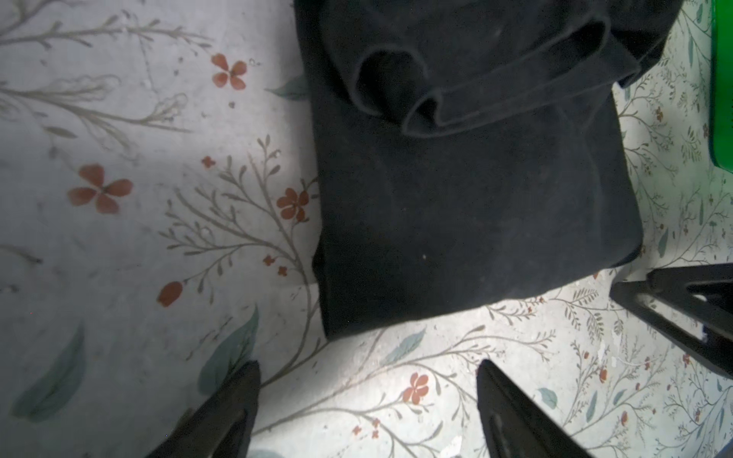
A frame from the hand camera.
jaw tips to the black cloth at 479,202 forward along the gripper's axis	4.3 centimeters.
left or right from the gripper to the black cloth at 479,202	Right.
